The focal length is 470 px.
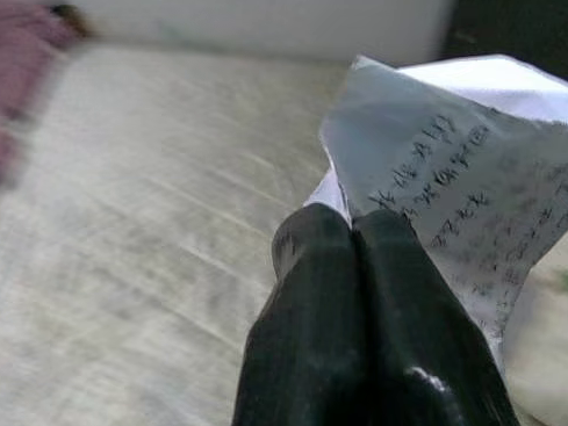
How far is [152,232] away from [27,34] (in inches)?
29.39

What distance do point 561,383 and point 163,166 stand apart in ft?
2.164

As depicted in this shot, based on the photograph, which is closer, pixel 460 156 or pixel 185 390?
pixel 460 156

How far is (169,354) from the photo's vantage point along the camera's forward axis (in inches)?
20.71

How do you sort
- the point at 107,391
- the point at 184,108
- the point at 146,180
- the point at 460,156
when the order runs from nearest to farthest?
the point at 460,156 → the point at 107,391 → the point at 146,180 → the point at 184,108

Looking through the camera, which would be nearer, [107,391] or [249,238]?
[107,391]

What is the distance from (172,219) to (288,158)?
0.930 feet

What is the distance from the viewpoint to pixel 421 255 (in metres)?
0.077

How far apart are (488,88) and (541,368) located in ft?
1.559

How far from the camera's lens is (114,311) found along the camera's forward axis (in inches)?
22.22

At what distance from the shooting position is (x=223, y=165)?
85.4 centimetres

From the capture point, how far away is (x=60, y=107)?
94.6 centimetres

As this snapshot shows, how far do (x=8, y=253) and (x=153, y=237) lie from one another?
17.6 cm

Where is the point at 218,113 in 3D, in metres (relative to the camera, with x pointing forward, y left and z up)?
(1.015, 0.139, 0.214)

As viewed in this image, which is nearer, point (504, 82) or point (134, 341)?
point (504, 82)

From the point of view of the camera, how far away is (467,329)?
2.54 inches

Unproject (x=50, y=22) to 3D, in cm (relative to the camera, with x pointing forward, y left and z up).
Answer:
(115.1, 55.7, 45.6)

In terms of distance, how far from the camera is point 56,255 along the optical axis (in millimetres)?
626

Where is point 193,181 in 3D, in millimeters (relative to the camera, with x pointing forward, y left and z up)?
(801, 152, 53)

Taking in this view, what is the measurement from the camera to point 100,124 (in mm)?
913

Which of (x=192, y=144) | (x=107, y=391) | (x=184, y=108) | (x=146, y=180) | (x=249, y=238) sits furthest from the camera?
(x=184, y=108)

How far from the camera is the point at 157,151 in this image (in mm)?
864
